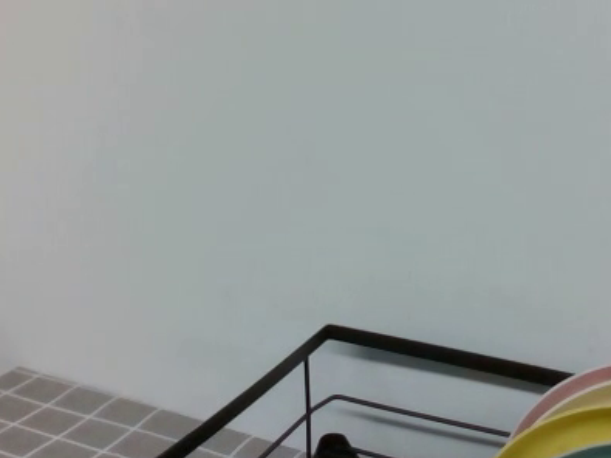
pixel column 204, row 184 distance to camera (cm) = 71.0
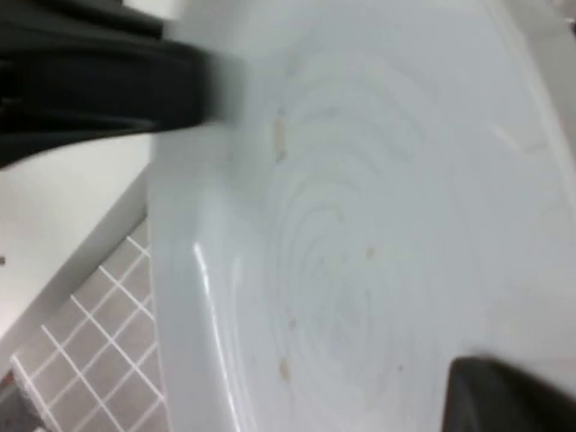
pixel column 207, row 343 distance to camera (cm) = 23.5
